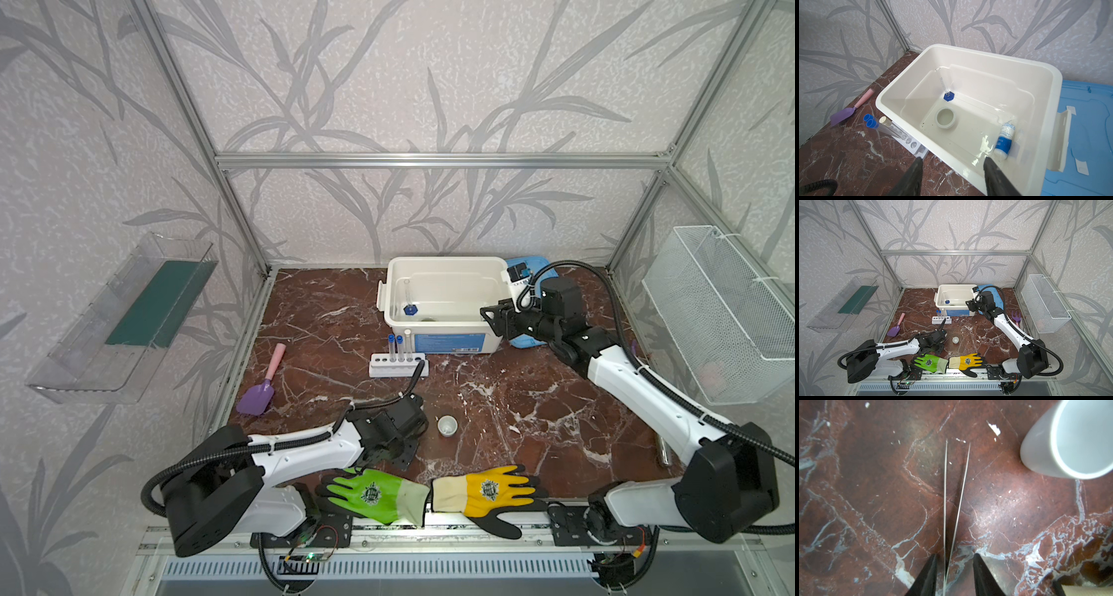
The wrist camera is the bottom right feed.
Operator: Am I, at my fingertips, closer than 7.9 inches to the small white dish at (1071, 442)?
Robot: Yes.
